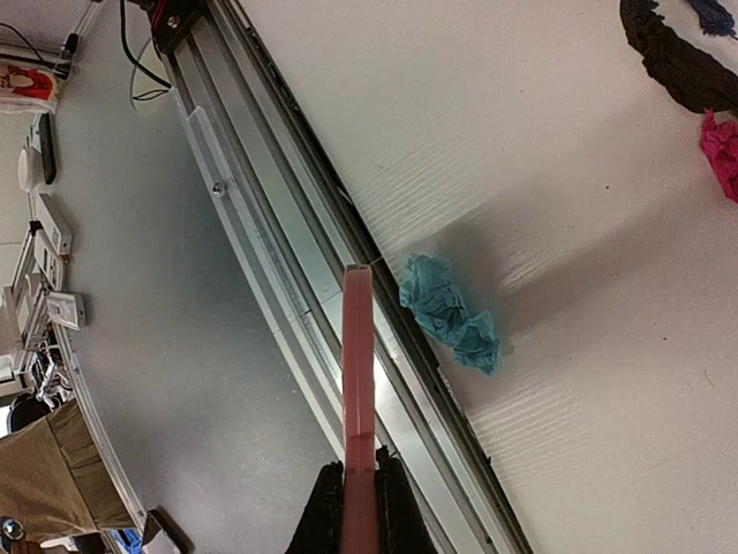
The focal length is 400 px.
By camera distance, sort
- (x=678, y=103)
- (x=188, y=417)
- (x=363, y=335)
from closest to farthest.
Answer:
(x=363, y=335), (x=678, y=103), (x=188, y=417)

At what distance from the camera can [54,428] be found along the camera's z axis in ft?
2.147

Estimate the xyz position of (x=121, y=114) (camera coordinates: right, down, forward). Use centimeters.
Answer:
(-28.3, -19.3, 38.4)

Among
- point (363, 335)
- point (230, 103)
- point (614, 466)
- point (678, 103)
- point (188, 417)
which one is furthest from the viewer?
point (188, 417)

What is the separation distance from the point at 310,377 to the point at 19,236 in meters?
0.709

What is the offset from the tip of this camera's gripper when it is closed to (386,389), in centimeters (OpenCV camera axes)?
(1.8, 2.1, 15.9)

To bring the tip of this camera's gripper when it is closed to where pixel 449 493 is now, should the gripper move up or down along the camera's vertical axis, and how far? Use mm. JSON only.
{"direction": "down", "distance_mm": 93}

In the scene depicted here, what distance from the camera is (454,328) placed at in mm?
221

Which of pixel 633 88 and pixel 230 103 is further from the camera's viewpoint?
pixel 230 103

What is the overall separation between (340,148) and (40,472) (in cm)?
98.0

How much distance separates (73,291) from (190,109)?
367 mm

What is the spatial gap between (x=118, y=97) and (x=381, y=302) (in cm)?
41.3

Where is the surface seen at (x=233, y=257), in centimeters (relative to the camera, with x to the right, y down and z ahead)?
(-10.2, -1.6, 30.5)

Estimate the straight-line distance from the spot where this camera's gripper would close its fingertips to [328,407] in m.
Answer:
0.188

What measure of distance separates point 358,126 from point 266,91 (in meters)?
0.087

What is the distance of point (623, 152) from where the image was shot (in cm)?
17.8

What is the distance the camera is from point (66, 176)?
1.572ft

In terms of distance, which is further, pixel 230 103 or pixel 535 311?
pixel 230 103

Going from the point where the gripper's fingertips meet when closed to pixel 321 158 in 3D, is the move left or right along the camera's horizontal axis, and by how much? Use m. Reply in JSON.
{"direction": "left", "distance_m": 0.027}

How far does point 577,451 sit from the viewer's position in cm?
20.4

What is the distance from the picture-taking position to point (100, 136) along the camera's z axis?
413 millimetres

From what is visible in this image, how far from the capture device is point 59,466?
631 millimetres

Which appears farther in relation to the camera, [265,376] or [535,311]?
[265,376]

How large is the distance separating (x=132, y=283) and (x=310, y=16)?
325 millimetres

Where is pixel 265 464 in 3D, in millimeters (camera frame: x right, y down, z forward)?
(-83, 163, 315)

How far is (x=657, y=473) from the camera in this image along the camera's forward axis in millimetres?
177

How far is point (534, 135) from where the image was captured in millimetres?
201
